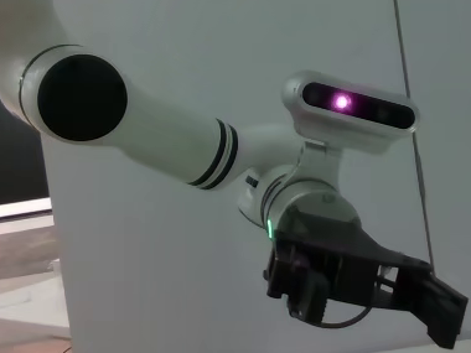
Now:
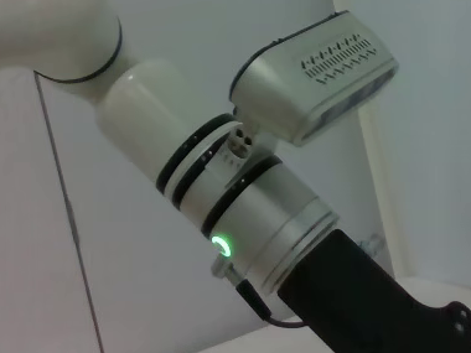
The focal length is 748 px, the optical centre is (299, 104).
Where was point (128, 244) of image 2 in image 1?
out of view
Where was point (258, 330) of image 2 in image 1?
out of view
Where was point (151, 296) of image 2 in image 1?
out of view
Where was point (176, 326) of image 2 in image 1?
out of view
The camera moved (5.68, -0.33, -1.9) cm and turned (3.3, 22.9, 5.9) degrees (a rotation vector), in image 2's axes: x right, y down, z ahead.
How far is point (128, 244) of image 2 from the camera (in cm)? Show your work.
Same point in image 1: out of view, so can't triangulate
Depth ≈ 80.8 cm
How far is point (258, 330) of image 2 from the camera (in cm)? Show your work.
Same point in image 1: out of view, so can't triangulate
Depth ≈ 86.6 cm
